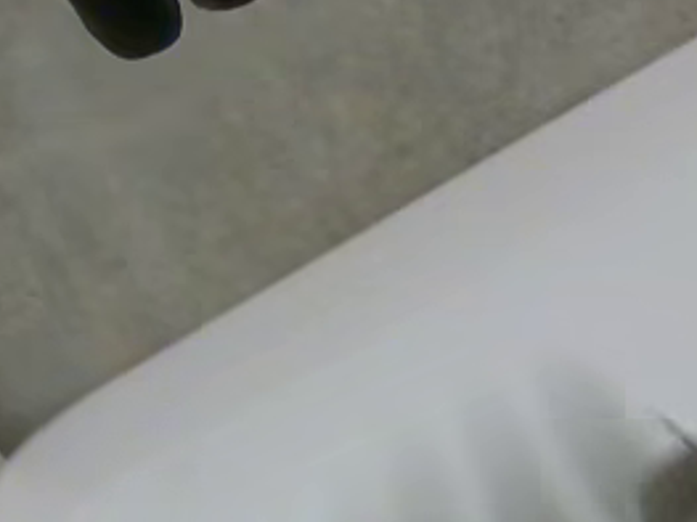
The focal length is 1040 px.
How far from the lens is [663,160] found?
0.447 metres

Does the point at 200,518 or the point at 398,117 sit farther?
the point at 398,117

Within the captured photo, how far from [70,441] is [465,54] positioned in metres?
0.305

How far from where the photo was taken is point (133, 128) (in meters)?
0.607

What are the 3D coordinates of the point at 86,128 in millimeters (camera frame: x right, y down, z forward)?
(-139, -72, 606)

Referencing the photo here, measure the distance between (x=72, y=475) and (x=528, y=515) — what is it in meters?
0.317

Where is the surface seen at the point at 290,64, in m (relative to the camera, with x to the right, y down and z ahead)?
(-0.030, -0.109, 0.602)

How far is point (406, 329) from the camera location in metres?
0.448

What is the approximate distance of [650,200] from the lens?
0.418 meters

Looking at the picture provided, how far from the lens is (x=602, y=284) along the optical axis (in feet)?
1.232

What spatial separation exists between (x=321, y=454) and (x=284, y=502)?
0.025 m

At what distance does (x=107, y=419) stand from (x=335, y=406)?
7.95 inches

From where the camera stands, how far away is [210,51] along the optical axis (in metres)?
0.598

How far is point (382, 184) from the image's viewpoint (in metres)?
0.623

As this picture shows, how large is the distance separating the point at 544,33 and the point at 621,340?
31.8 centimetres

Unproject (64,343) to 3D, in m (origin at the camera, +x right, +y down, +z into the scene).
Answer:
(-0.160, 0.048, 0.639)

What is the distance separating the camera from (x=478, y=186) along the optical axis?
579mm

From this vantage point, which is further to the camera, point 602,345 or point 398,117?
point 398,117

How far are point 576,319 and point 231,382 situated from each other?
0.208 m

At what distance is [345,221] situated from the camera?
62.7 centimetres
